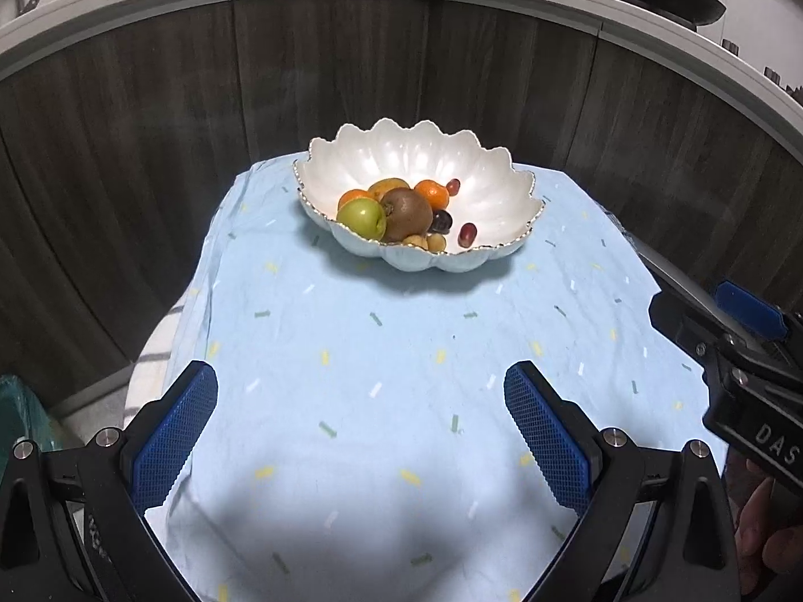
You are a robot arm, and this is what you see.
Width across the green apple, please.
4.4 cm.
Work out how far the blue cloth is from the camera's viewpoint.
27.9 cm.
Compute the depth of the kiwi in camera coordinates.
34.0 cm.
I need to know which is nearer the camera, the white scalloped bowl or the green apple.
The green apple.
